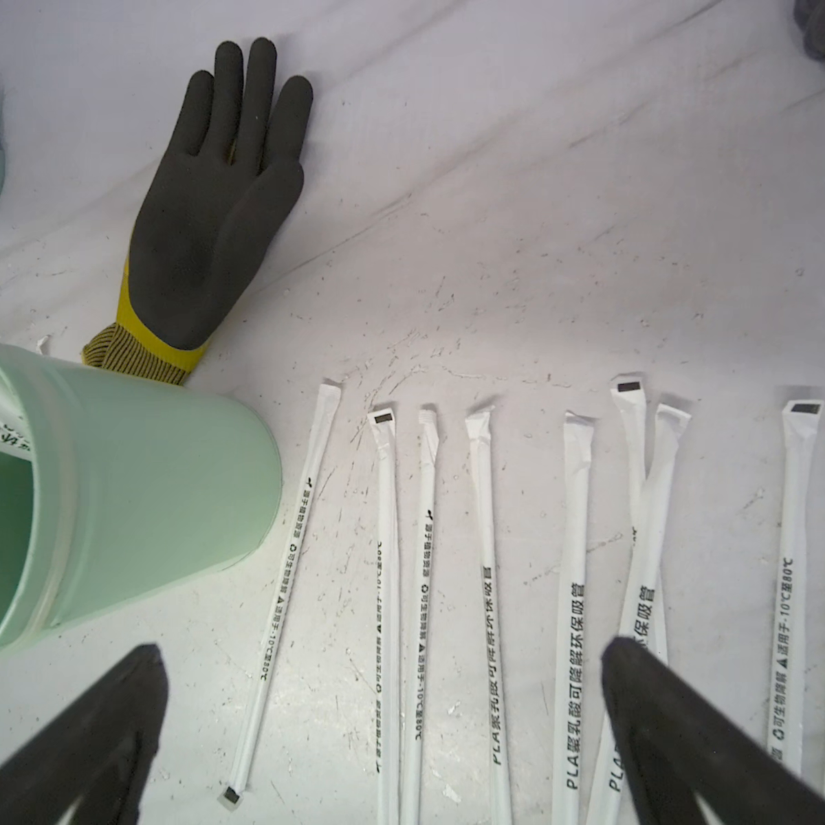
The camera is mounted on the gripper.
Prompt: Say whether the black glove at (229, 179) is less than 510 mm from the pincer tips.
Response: yes

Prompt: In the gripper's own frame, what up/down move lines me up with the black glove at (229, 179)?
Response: 76 mm up

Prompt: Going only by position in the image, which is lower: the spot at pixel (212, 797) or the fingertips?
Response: the spot at pixel (212, 797)

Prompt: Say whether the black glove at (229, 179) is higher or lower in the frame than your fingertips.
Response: higher

